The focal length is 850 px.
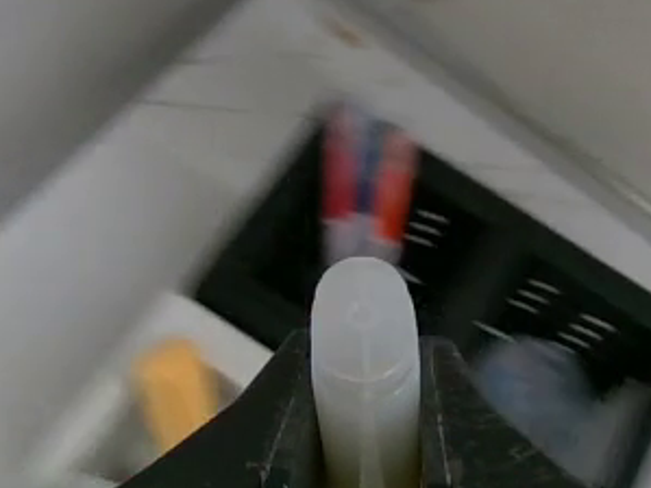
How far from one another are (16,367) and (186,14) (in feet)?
0.823

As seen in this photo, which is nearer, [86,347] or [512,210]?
[512,210]

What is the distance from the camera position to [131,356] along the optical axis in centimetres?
30.5

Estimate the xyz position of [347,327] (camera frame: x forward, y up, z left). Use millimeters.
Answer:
(113, -11, -3)

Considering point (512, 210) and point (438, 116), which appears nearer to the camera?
point (512, 210)

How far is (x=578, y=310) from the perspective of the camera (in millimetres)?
363

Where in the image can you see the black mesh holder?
[584, 316]

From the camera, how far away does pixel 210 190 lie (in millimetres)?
477

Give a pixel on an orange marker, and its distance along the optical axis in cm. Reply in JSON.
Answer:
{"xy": [175, 391], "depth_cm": 30.4}

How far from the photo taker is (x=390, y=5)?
561 millimetres

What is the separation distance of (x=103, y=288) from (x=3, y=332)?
0.051 m

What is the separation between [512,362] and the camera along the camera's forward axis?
1.266 feet

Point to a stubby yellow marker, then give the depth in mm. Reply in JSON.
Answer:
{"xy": [369, 469], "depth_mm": 116}

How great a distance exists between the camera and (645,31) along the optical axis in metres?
0.448

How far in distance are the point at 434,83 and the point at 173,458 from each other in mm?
466

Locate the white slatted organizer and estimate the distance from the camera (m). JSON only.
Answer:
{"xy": [116, 404], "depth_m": 0.297}

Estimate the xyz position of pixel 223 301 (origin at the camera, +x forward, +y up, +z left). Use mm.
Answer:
(318, -21, 37)

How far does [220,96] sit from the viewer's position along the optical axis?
50.2 cm

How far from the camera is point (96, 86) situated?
0.519 m

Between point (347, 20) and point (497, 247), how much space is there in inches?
9.84
